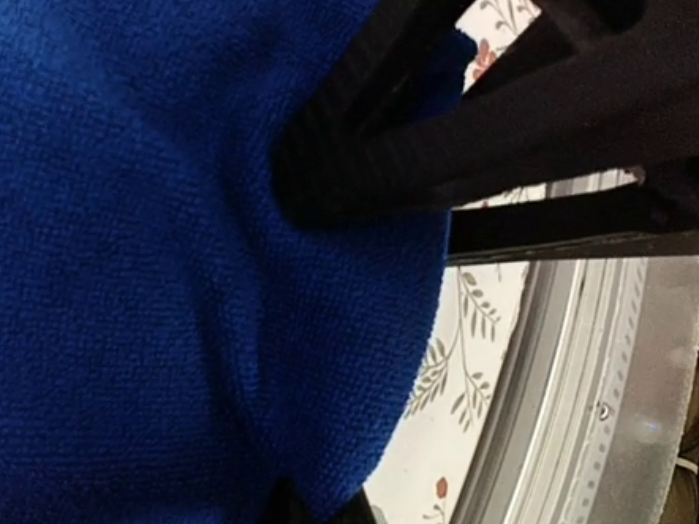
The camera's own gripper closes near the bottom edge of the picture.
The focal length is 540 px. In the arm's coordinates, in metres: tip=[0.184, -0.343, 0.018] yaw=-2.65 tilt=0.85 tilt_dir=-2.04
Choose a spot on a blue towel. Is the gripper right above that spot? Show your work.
Blue towel: at (84, 342)
Spot straight below the gripper: (286, 482)
Gap right in the picture ≈ -0.039 m
Gap up in the picture ≈ 0.035 m
Picture right, in the arm's axes = (cos(yaw), sin(yaw)) = (cos(-2.65), sin(-2.65)) = (-0.882, -0.472)
Picture up, in the arm's axes = (-sin(yaw), cos(yaw)) = (0.472, -0.882)
Move = gap right × picture right + gap up × picture up = -0.039 × (-0.882, -0.472) + 0.035 × (0.472, -0.882) = (0.051, -0.012) m
New position = tip + move = (0.184, -0.343) + (0.051, -0.012) = (0.235, -0.355) m
Length of the move = √(0.051² + (-0.012)²) = 0.052 m
Lined up (within 0.02 m)? 0.052 ≥ 0.02, so no
